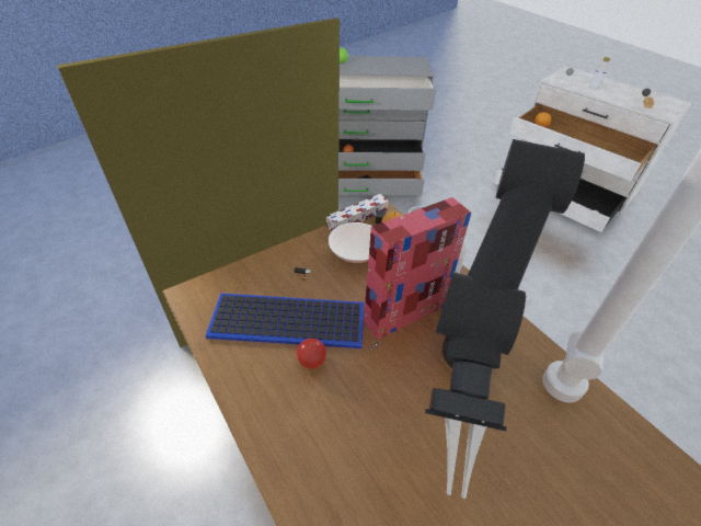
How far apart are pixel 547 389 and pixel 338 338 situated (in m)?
0.460

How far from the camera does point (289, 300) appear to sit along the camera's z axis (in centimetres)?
106.2

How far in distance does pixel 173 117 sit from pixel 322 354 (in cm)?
75.2

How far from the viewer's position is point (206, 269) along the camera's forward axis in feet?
5.050

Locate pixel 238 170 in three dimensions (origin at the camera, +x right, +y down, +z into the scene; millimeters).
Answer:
(-355, -292, 1368)

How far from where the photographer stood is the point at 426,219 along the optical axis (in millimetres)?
852

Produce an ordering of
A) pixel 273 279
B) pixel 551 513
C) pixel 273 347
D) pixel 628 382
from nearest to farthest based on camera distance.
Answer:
pixel 551 513
pixel 273 347
pixel 273 279
pixel 628 382

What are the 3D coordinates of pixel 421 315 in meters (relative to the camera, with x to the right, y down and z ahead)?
(0.170, 0.125, 1.044)

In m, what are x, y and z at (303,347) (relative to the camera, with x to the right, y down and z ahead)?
(-0.099, 0.180, 0.918)

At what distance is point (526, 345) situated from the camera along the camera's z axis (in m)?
1.007

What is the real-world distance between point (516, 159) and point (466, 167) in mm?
2197

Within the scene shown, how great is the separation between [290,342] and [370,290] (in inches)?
8.68

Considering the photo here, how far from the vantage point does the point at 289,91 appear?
130.4 centimetres

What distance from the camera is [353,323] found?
1.017m

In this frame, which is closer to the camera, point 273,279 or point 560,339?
point 273,279

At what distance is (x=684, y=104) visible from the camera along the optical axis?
2.173 m

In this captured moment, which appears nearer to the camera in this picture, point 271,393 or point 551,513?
point 551,513

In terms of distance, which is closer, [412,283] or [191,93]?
[412,283]

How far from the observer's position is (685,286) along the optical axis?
2.021 meters

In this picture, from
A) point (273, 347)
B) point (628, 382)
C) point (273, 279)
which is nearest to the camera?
point (273, 347)

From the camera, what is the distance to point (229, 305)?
1.047 m

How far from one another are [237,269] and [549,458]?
0.838m

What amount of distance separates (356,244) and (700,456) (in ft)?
4.520
